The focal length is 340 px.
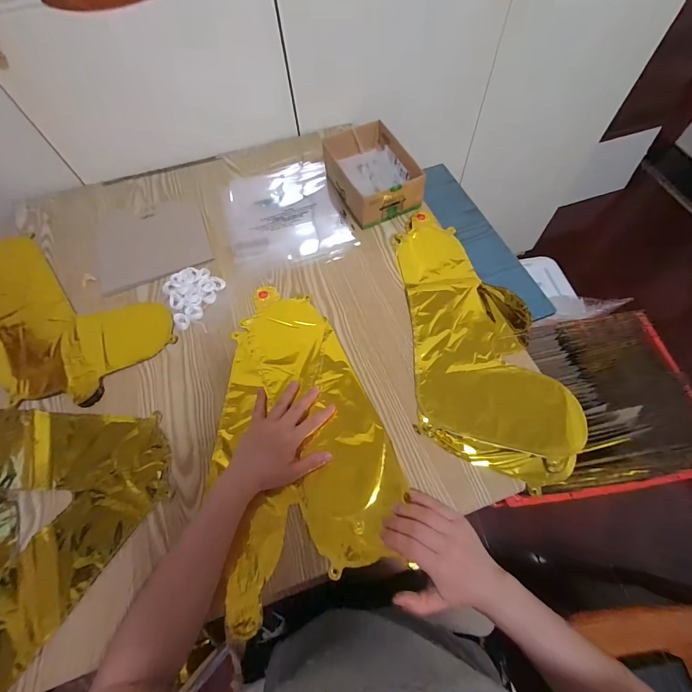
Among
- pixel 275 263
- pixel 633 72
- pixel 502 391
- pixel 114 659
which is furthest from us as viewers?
pixel 633 72

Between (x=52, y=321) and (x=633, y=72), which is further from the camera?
(x=633, y=72)

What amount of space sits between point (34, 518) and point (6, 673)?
0.499 ft

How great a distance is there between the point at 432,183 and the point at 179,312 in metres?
0.53

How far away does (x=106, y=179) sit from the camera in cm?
75.3

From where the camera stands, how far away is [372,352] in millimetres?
521

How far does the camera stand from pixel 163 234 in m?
0.67

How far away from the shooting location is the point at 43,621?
38.9 cm

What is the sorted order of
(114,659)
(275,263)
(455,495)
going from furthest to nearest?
(275,263) > (455,495) > (114,659)

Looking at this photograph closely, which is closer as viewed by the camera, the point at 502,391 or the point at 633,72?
the point at 502,391

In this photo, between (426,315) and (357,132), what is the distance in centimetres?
40.4

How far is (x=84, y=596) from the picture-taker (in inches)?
15.83

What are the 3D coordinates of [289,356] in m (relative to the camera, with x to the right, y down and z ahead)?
(-0.086, 0.015, 0.519)

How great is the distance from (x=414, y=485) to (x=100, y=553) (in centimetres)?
39.3

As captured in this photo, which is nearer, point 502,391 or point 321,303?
point 502,391

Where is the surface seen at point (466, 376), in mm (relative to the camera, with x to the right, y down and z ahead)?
(174, 43, 490)

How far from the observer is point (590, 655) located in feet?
1.10

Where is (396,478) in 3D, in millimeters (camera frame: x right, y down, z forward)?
(64, 169, 436)

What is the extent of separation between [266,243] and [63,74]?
1.531 feet

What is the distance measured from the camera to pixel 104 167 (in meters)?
0.74

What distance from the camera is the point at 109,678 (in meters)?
0.31

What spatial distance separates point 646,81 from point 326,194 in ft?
6.77

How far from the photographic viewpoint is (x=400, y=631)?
370 mm
